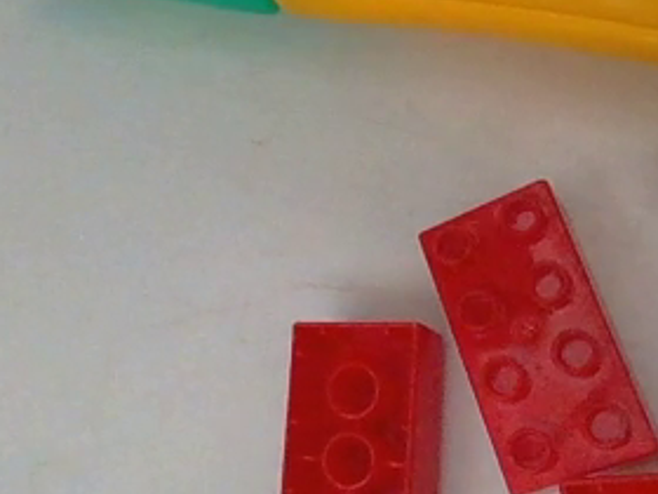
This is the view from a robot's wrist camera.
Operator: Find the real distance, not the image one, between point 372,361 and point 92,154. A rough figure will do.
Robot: 13 cm.
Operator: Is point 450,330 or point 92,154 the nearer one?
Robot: Point 450,330.
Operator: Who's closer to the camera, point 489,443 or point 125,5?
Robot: Point 489,443.
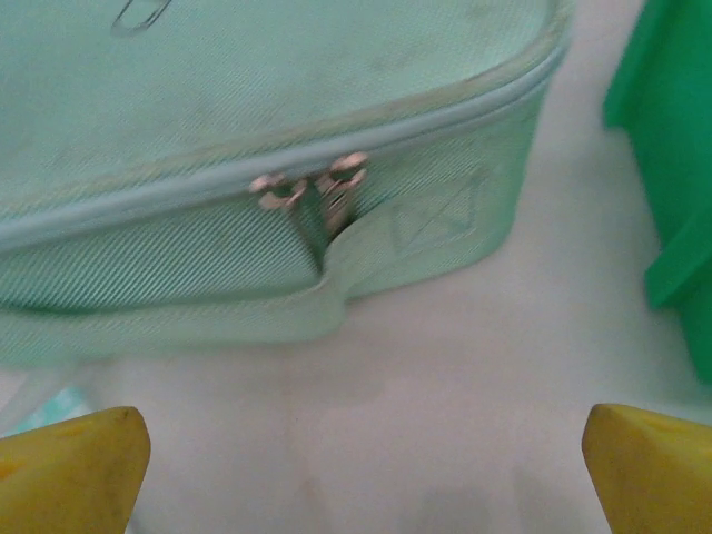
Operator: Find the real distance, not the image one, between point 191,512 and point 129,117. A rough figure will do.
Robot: 13 cm.
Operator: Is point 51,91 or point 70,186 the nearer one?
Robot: Point 70,186.
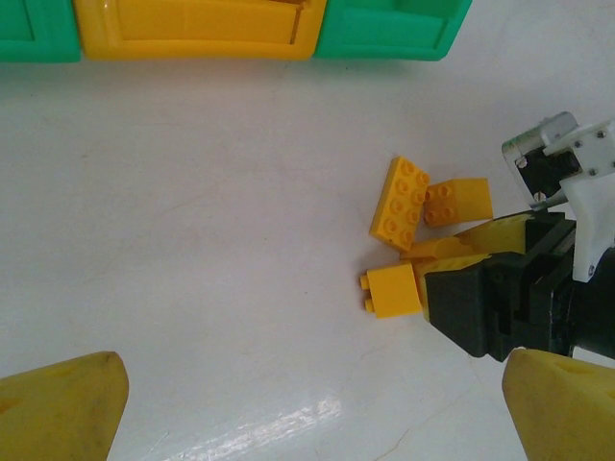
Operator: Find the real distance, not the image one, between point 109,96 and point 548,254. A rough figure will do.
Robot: 24 cm.
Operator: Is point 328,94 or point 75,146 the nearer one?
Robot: Point 75,146.
